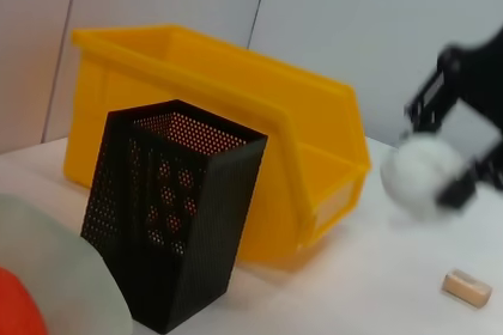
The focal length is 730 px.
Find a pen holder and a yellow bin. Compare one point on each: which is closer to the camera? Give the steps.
Pen holder: pixel (176, 170), depth ≈ 39.9 cm
Yellow bin: pixel (315, 168), depth ≈ 61.1 cm
Compare the depths: 39.9 < 61.1
Answer: pen holder
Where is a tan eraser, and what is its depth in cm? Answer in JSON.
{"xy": [464, 286], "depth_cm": 55.7}
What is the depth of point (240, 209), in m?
0.449
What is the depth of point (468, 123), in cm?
94.4
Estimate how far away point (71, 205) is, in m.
0.541
